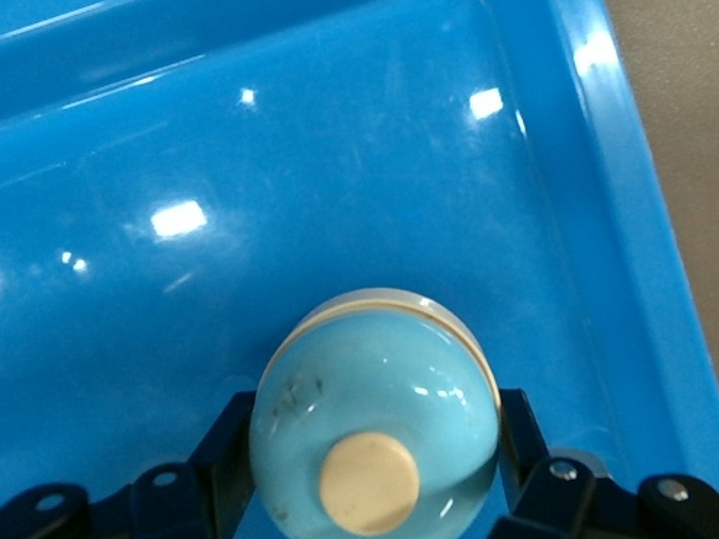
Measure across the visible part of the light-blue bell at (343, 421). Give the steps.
Real size ≈ 5.6 cm
Endpoints: (252, 421), (500, 421)
Apparent size = 500 − 252 = 248 px
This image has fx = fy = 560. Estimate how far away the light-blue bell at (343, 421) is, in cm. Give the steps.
Distance from the camera = focal length × real size ÷ apparent size = 560 × 5.6 ÷ 248 = 12.6 cm
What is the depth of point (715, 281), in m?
0.18
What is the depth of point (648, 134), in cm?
17.9
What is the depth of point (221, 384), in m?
0.18
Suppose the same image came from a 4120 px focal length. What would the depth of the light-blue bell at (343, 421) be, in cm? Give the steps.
Distance from the camera = focal length × real size ÷ apparent size = 4120 × 5.6 ÷ 248 = 93.0 cm
